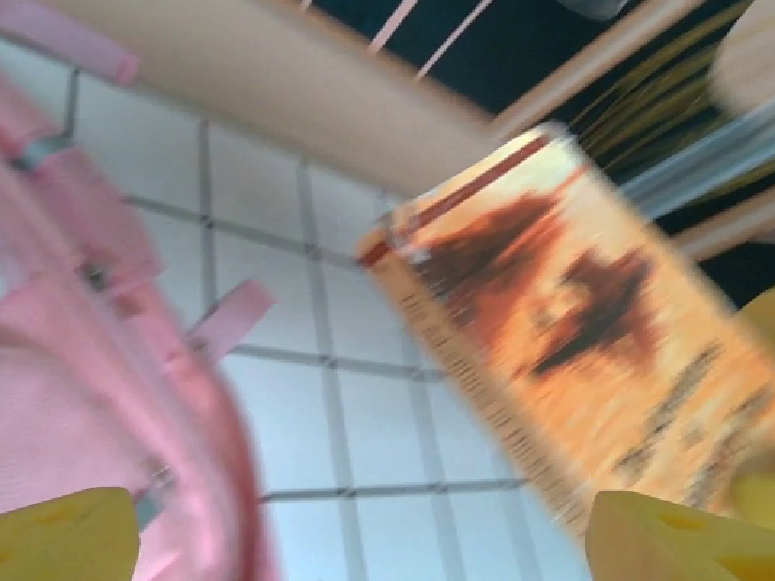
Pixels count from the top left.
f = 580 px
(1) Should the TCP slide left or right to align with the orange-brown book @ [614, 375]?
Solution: Right
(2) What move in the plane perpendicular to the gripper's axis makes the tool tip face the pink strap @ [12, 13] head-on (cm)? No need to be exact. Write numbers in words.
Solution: Twenty-four centimetres to the left, eight centimetres up
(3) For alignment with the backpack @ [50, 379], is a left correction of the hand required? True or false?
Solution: True
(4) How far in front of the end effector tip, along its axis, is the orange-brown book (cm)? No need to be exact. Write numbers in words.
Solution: Nine centimetres
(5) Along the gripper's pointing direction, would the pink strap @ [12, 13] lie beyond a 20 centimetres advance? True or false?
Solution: True
